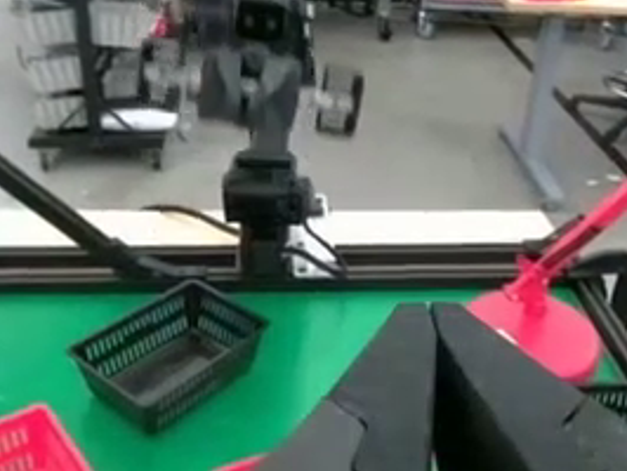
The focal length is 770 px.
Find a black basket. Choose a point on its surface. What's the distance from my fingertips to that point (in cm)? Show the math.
Where the fingertips would meet: at (423, 331), depth: about 10.9 cm
Black basket: at (156, 361), depth: about 72.8 cm
Ahead = object depth - fingertip depth = 72.8 - 10.9 = 61.9 cm
Right of the fingertips: about -19.5 cm
Down from the fingertips: about 13.4 cm
Distance = sqrt(ahead^2 + right^2 + down^2) = sqrt(61.9^2 + (-19.5)^2 + 13.4^2) = 66.3 cm
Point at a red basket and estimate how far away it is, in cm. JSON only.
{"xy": [15, 453], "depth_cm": 58.8}
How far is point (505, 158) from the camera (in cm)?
287.6
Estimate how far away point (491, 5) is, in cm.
398.9
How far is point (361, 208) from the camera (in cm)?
250.2
